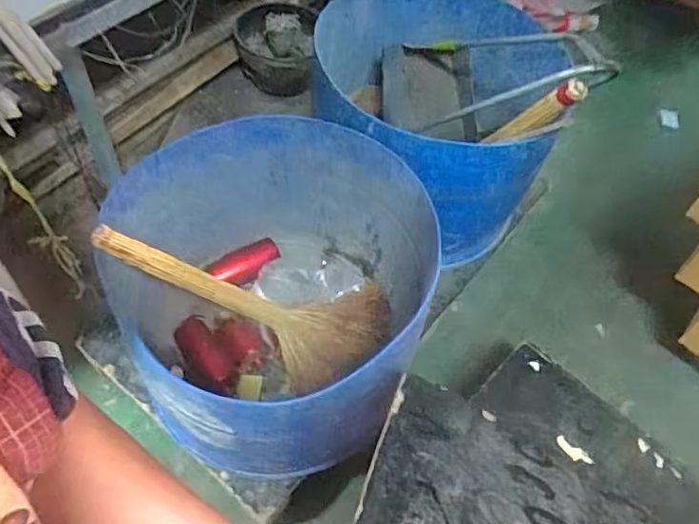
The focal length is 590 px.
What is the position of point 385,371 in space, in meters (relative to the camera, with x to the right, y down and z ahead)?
(0.057, 0.177, 0.958)

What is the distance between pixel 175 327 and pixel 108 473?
0.945 metres

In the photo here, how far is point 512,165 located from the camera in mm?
1184

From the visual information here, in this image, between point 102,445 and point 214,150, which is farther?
point 214,150

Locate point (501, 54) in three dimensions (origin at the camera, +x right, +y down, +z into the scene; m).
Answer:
(0.350, -0.477, 1.368)

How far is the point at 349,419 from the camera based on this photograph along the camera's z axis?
1.009 meters

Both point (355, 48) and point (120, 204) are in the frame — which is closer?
point (120, 204)

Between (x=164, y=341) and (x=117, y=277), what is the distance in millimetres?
181

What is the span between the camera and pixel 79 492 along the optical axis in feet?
1.296

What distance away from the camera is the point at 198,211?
1.290 metres

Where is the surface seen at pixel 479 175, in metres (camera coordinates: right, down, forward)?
(0.260, -0.175, 1.197)

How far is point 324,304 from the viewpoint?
1247 millimetres

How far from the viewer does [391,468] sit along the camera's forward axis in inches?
26.32

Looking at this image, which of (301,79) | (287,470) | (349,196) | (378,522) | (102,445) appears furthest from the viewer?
(301,79)

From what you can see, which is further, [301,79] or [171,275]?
[301,79]

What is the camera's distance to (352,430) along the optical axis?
3.483 feet

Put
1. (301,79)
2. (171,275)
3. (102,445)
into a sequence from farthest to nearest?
(301,79) → (171,275) → (102,445)

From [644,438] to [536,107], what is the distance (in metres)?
0.704

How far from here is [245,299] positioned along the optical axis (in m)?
1.091

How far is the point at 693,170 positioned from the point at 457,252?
902 millimetres

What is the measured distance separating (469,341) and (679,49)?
1.559m

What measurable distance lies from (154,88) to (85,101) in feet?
0.929

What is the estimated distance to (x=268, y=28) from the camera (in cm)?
177.9
